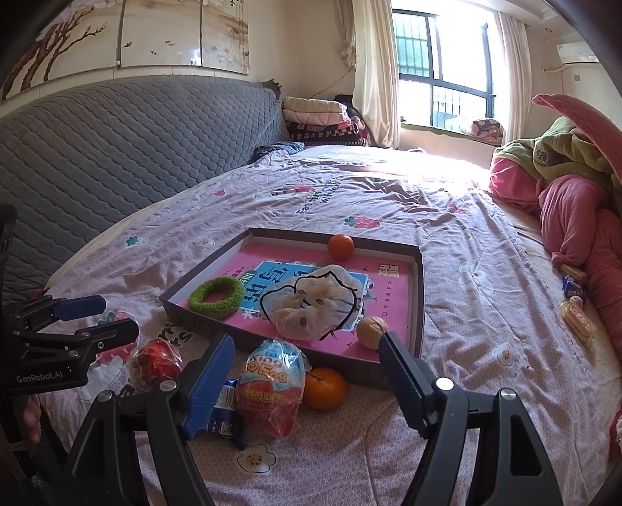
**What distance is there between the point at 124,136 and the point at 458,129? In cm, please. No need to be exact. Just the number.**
341

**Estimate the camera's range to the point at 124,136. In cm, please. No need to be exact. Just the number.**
58

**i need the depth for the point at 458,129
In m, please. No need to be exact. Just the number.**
2.43

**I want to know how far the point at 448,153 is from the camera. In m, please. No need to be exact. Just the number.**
2.28

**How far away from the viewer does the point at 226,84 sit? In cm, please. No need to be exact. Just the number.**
108

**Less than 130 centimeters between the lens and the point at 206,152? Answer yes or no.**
yes

